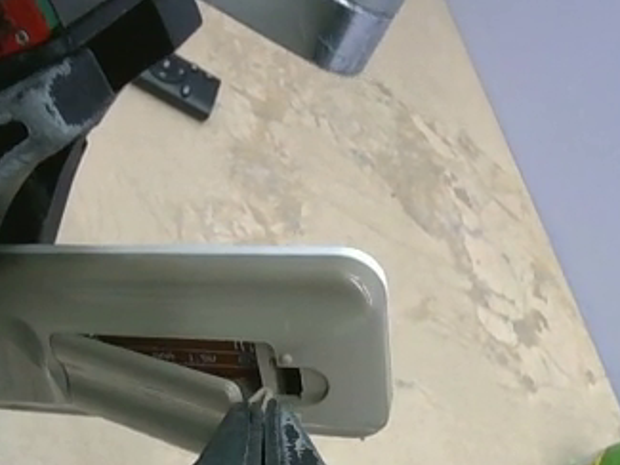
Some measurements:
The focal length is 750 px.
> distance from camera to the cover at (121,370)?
17.1 centimetres.
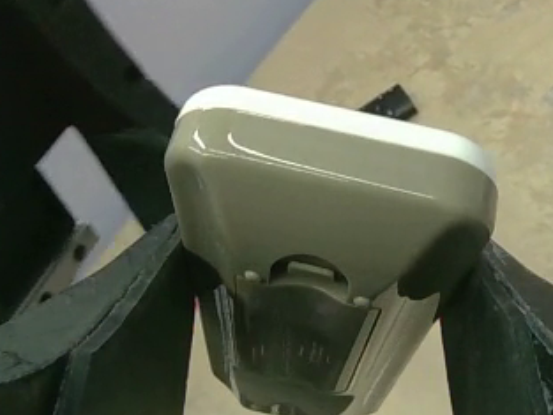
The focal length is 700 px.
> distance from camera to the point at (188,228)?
11.8 centimetres.
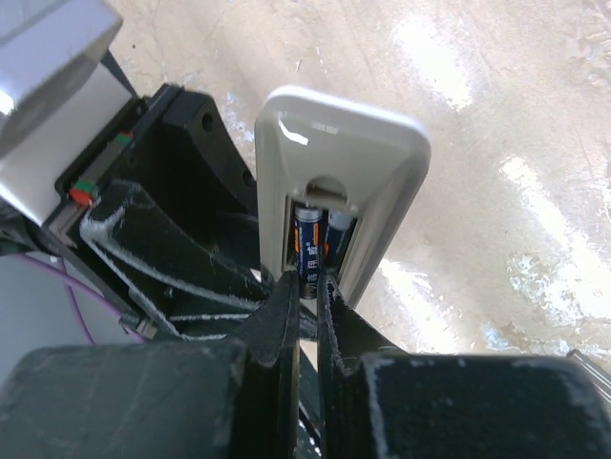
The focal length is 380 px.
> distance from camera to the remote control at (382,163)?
9.8 centimetres.
